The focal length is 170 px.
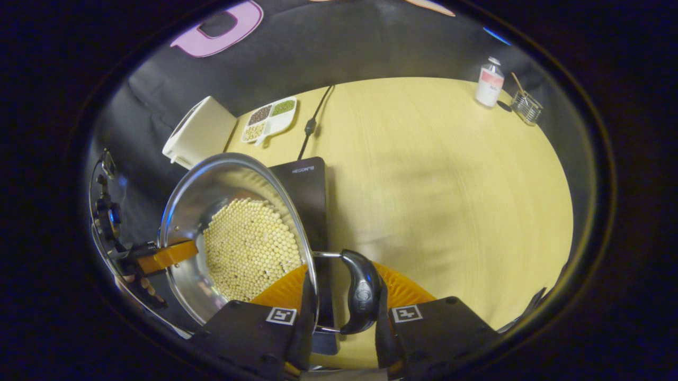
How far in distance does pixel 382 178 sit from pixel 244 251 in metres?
0.220

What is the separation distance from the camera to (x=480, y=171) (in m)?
0.200

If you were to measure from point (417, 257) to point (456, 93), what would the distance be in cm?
43.2

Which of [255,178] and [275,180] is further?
[255,178]

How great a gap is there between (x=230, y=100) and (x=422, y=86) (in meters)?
0.543

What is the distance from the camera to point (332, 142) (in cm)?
28.2

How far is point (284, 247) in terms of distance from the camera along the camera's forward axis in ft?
0.559

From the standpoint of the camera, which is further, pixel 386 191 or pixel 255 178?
pixel 386 191

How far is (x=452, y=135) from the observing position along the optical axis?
0.235m

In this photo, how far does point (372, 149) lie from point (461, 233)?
0.194 m

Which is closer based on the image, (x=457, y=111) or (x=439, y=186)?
(x=439, y=186)

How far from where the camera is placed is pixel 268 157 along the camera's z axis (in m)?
0.307

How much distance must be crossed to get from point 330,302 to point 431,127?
33.7cm

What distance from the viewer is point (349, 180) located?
9.71 inches

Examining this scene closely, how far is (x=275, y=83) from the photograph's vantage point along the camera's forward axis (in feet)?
1.125

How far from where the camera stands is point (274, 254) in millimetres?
172

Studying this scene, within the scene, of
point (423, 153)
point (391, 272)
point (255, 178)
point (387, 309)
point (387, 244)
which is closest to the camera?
point (387, 309)

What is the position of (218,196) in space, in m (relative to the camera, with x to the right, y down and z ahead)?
(-0.173, 0.002, 0.197)

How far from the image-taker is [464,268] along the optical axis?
15.9 centimetres

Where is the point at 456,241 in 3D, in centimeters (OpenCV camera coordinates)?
(15.2, 6.9, 17.7)

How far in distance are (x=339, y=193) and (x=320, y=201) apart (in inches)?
1.94

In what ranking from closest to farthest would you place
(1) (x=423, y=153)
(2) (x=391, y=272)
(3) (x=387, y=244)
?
(2) (x=391, y=272)
(3) (x=387, y=244)
(1) (x=423, y=153)

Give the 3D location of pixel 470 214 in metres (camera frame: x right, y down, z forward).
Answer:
(0.180, 0.030, 0.184)
